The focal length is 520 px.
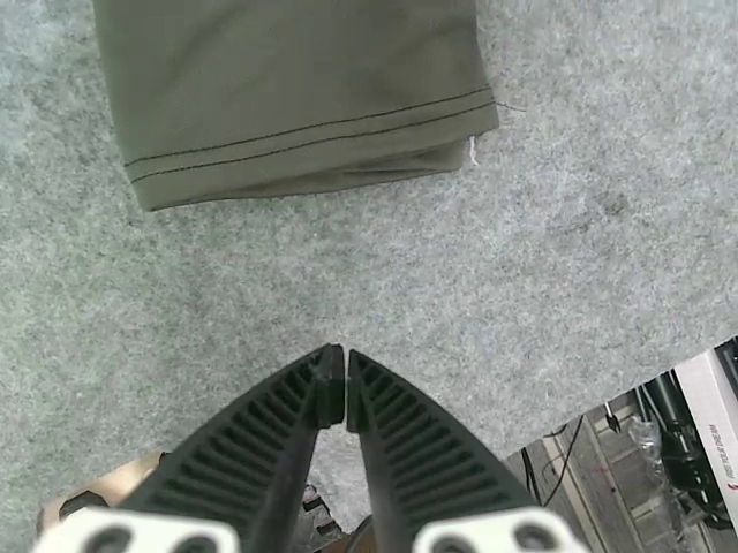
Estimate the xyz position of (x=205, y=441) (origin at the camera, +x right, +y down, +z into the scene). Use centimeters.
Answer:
(-3.1, 2.9, 9.2)

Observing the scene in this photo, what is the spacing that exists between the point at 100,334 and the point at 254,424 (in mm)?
183

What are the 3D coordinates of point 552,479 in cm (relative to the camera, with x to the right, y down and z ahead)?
(37.9, 44.5, 114.6)

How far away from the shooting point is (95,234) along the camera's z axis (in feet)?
0.78

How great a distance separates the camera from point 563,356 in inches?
11.24

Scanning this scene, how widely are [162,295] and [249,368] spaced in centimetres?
5.5

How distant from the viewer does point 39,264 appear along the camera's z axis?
23.7 centimetres

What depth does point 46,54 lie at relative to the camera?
22.0cm

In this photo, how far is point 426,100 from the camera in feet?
0.75

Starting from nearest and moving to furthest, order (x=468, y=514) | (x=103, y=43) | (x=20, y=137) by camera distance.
(x=468, y=514) < (x=103, y=43) < (x=20, y=137)

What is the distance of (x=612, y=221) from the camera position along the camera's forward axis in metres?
0.27

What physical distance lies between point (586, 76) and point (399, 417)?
0.22 m

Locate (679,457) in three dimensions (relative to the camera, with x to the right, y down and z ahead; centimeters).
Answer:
(60.9, 36.7, 105.9)

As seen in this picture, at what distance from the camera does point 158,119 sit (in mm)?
204

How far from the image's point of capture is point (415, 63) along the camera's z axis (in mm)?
226

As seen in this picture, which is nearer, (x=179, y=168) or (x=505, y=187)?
(x=179, y=168)

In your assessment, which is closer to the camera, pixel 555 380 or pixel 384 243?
pixel 384 243

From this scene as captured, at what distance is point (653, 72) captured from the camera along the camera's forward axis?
261 millimetres

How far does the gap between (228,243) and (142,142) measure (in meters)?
0.06

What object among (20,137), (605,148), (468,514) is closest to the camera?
(468,514)

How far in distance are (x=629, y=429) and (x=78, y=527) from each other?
118.1 centimetres

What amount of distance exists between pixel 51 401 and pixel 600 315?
282 millimetres
